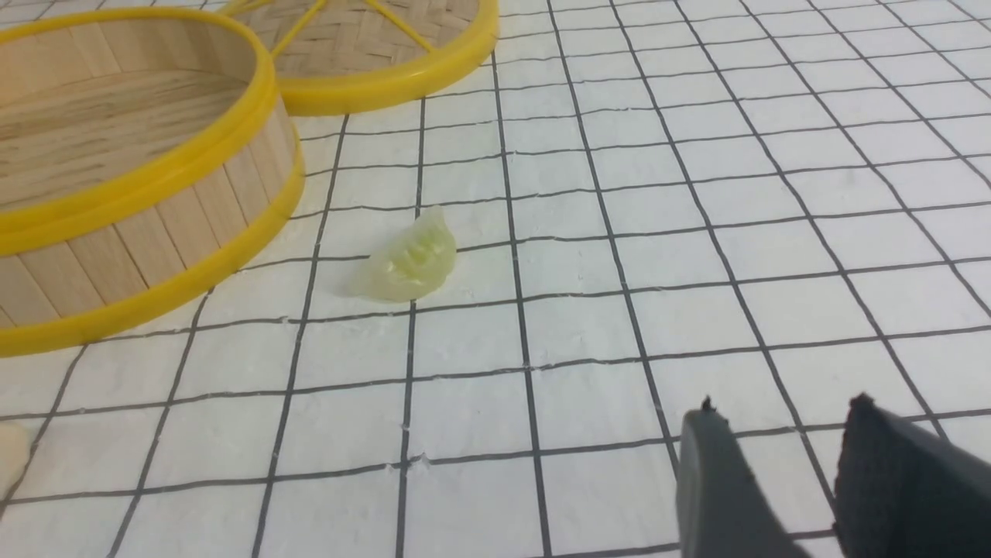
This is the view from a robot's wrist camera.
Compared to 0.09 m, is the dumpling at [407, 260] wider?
no

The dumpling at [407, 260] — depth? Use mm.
318 mm

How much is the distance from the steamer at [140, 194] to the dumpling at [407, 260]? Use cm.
11.3 cm

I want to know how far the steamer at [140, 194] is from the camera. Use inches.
11.5 in

